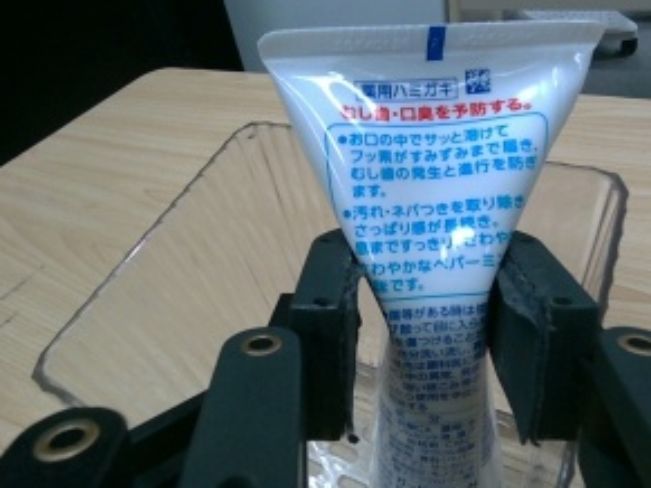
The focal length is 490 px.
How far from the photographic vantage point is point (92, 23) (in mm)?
1213

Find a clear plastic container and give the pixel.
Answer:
[164,292]

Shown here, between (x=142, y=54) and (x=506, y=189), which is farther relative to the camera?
(x=142, y=54)

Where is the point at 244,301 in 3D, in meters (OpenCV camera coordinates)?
(-0.025, 0.018, 0.162)

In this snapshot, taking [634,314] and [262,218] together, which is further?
[634,314]

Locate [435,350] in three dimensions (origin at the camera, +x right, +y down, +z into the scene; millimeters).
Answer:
(20, 19, 88)

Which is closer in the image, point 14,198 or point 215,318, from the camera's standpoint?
point 215,318

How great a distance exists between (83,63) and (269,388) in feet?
4.506

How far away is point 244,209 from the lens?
15.2 centimetres

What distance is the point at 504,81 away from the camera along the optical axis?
78mm

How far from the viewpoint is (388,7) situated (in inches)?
46.26

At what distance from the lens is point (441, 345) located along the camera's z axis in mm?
87

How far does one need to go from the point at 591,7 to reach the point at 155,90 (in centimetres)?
103.7

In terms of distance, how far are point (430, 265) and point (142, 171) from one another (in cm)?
34.2

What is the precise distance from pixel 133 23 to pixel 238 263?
1.343 m

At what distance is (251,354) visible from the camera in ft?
0.226

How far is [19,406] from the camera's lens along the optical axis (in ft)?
0.799

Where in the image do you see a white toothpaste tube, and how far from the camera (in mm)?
(435, 155), 81 mm

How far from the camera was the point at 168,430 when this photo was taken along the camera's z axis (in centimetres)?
6.8
